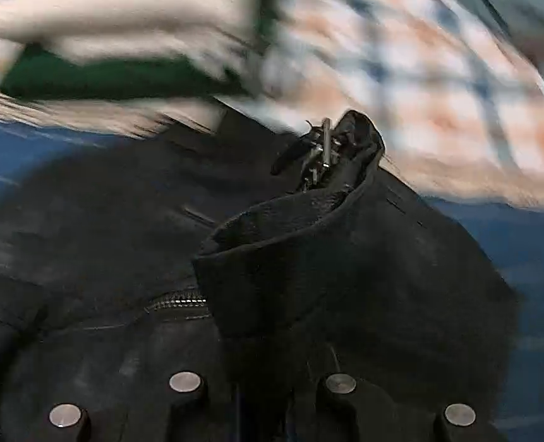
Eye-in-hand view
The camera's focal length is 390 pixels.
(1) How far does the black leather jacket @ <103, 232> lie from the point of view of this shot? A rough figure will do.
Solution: 26 centimetres
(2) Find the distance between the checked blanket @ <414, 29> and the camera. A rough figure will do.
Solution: 41 centimetres
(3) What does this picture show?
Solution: A black garment with a zipper and a metal buckle lies on a blue surface, with part of it bunched up in the middle and a blurry checked cloth behind it.
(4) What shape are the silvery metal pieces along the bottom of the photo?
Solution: They are round.
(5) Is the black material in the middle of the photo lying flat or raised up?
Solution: It is raised up in a fold.
